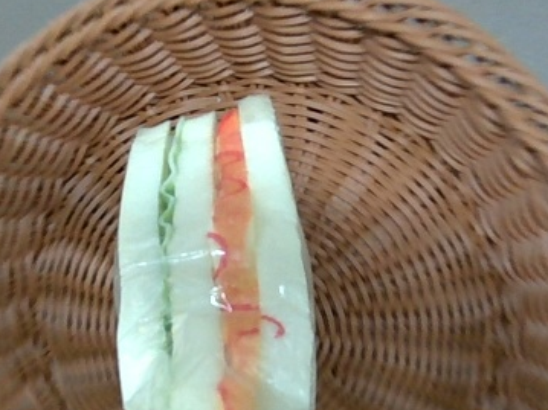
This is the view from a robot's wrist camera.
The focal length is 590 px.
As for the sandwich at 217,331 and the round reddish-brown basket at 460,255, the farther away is the round reddish-brown basket.
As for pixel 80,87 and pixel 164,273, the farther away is pixel 80,87.
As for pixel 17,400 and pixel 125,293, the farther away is pixel 17,400.
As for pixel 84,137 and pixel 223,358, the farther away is pixel 84,137.
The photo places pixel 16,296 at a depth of 27.4cm.
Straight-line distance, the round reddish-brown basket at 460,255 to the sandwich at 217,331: 15.5cm.
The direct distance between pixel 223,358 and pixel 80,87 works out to 15.3cm.
